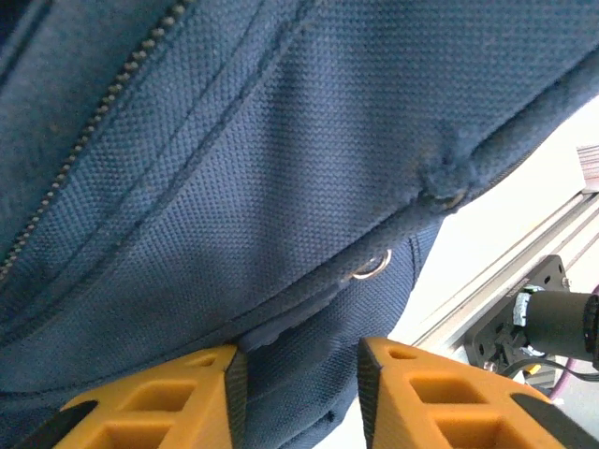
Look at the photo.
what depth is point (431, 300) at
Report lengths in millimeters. about 320 millimeters
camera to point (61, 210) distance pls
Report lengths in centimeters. about 6.6 centimeters
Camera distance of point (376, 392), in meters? about 0.073 meters
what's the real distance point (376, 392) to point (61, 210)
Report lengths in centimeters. about 6.9 centimeters
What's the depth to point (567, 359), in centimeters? about 39.6 centimeters
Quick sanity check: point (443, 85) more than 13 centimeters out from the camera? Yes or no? no
